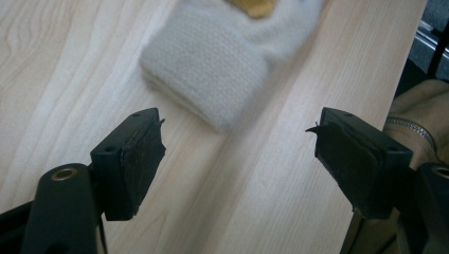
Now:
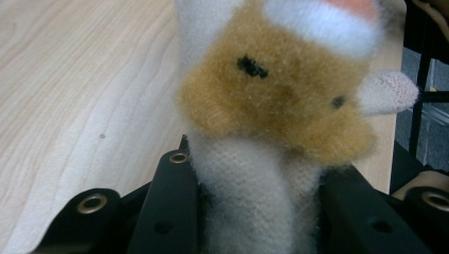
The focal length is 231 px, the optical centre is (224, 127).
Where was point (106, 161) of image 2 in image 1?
[134, 12]
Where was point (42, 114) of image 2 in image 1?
out of view
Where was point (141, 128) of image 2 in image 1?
out of view
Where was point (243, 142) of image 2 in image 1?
out of view
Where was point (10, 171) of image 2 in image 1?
[50, 12]
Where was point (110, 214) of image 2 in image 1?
on the gripper
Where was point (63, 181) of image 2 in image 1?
[96, 25]
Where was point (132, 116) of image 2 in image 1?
out of view
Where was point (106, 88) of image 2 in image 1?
out of view
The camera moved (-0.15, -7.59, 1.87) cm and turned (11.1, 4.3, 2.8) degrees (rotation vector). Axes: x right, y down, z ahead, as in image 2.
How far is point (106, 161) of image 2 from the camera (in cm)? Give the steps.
Match in image 1: (134, 12)
Lens distortion: small
Corrected for the turn = (134, 12) rotated by (-11.1, -4.3, -2.8) degrees = (116, 65)
Parallax in y = 65 - 161 = -96 px
Pixels from centre = 65 - 127 = -62 px
Depth = (focal length * move down - pixels from centre * move ahead) / parallax = (231 * (-7.59) - (-62) * 1.87) / (-96) = (-1753.29 - (-115.94)) / (-96) = -1637.35 / (-96) = 17.1 cm
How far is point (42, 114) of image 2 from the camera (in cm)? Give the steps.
Match in image 1: out of view, so can't triangulate
Depth by eye: about 17.2 cm
